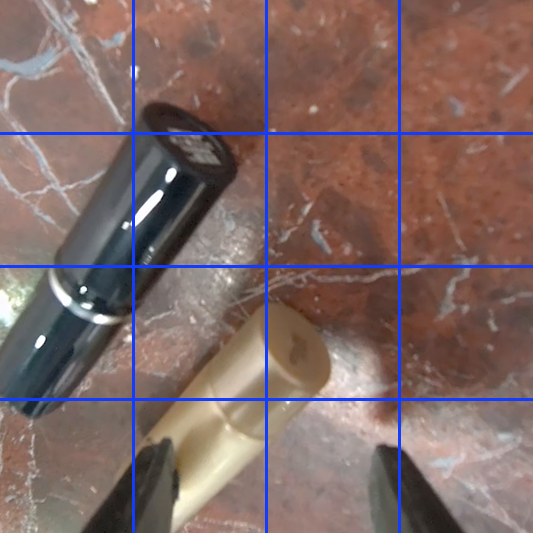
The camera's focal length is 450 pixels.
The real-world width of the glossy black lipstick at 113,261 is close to 1.8cm.
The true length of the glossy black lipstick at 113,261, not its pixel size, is 7.4cm.
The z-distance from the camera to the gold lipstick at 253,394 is 9.3cm.
